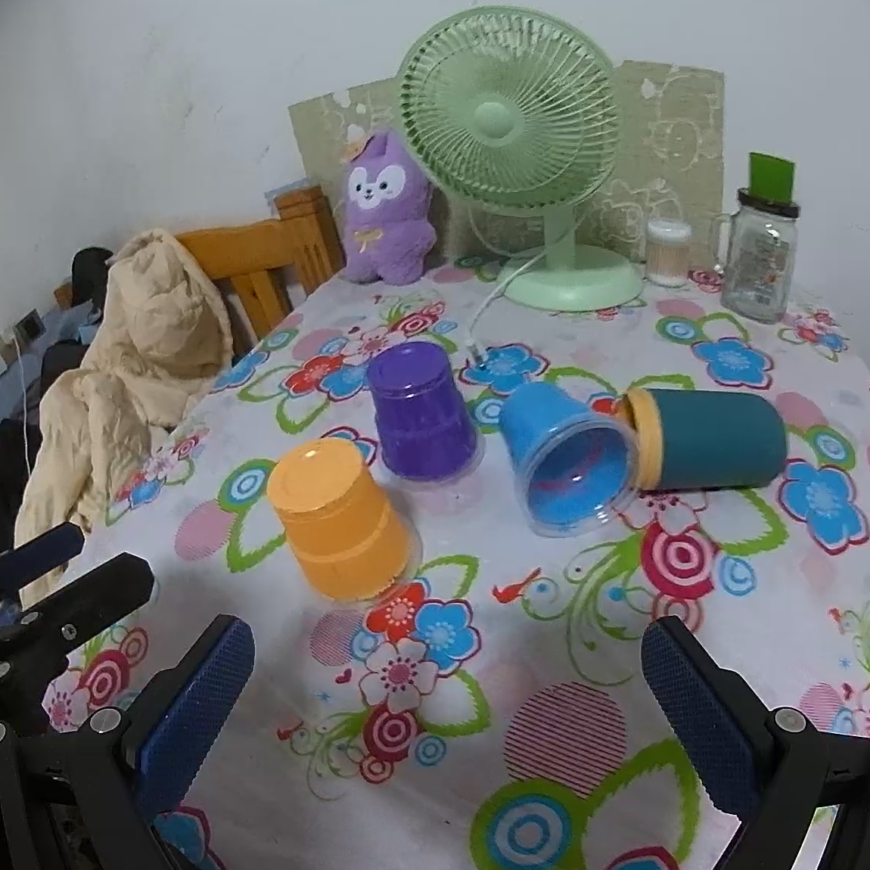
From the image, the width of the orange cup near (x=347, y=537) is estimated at 5.7 centimeters.
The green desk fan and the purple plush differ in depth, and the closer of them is the green desk fan.
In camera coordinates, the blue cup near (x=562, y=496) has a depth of 28.6 centimeters.
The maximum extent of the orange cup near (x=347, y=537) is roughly 9.1 centimeters.
